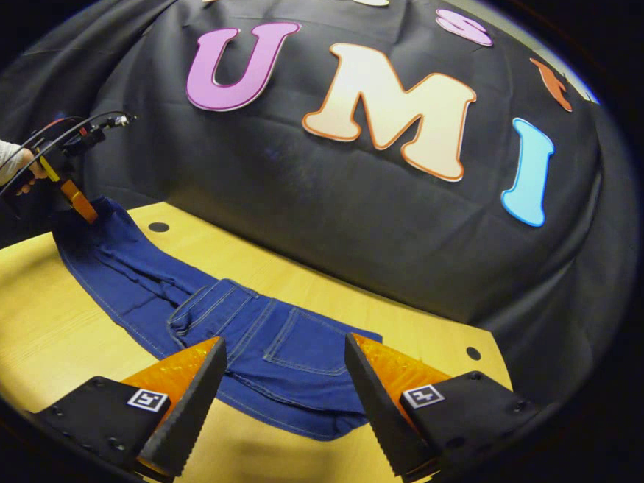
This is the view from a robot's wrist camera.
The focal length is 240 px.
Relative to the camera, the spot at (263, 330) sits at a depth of 295mm.
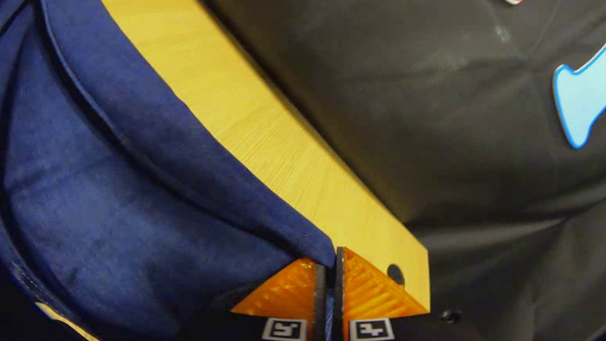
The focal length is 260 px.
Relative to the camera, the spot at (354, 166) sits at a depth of 372mm.
